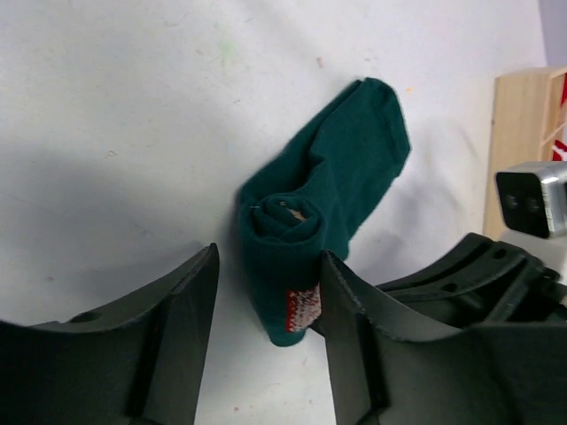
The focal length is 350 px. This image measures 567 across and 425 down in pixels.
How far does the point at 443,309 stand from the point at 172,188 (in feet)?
0.512

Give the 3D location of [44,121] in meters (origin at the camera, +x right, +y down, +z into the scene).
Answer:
(-0.077, -0.030, 0.111)

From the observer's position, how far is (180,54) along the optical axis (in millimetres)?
138

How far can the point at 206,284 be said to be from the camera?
0.403ft

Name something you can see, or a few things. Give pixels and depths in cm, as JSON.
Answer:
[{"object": "coil", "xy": [283, 212], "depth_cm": 15.3}]

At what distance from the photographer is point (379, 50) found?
23.3 centimetres

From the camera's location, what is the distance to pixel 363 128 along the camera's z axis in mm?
215

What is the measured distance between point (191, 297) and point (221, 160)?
7.6 centimetres

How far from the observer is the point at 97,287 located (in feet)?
0.430

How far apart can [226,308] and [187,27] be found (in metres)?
0.130

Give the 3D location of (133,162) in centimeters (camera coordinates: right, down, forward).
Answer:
(-5.7, -2.0, 13.3)

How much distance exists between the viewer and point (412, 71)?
0.879ft

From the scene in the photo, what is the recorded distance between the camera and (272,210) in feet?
0.506

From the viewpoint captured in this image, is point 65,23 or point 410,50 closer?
point 65,23

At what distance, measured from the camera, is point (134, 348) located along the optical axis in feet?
0.210

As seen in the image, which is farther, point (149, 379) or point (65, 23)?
point (65, 23)

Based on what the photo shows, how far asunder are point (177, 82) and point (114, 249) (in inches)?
2.78

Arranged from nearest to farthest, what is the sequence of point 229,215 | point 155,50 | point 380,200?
point 155,50
point 229,215
point 380,200
